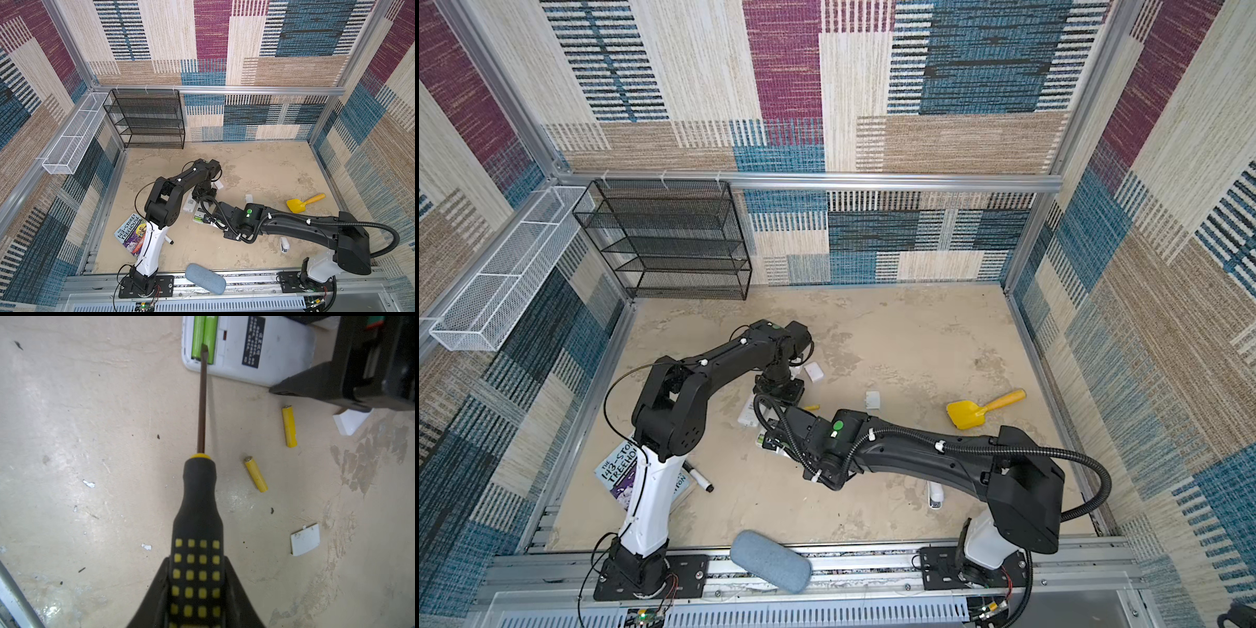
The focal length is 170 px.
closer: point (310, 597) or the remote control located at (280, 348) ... The remote control located at (280, 348).
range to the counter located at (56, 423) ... 5 inches.
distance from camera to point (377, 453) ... 11 inches.
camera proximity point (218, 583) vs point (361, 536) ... Point (218, 583).
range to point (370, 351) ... 4 inches.
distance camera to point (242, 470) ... 8 inches.
